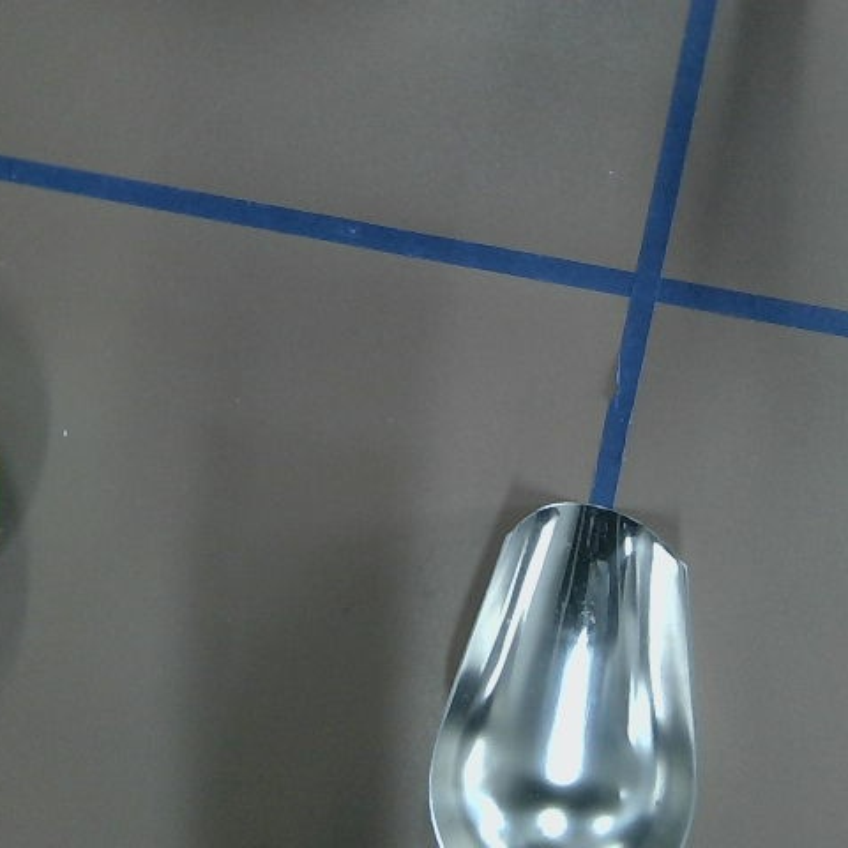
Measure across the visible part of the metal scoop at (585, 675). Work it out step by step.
Actual size ≈ 9.1 cm
Opposite edges: (456, 675), (691, 675)
Size in pixels = 691 - 456 = 235 px
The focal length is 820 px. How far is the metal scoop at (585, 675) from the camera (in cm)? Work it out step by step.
Depth = focal length × actual size / size in pixels = 820 × 9.1 / 235 = 31.8 cm
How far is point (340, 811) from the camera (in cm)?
33.7
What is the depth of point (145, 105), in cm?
32.6
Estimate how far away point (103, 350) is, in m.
0.332
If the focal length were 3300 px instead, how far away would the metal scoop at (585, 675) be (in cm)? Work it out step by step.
Depth = focal length × actual size / size in pixels = 3300 × 9.1 / 235 = 127.8 cm
